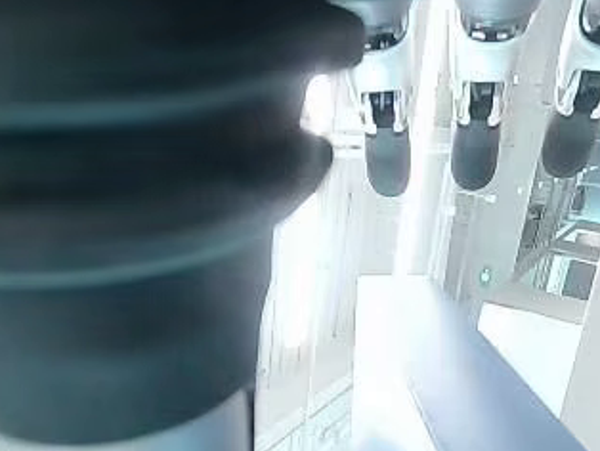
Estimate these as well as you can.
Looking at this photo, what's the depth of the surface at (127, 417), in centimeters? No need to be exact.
It's about 6 centimeters away.
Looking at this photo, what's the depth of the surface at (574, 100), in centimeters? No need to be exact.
It's about 15 centimeters away.
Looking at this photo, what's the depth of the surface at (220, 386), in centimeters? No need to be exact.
It's about 7 centimeters away.
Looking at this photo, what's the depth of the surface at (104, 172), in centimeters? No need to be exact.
It's about 5 centimeters away.
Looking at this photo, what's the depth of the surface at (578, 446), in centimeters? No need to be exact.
It's about 9 centimeters away.
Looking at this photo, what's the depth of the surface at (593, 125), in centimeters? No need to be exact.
It's about 15 centimeters away.
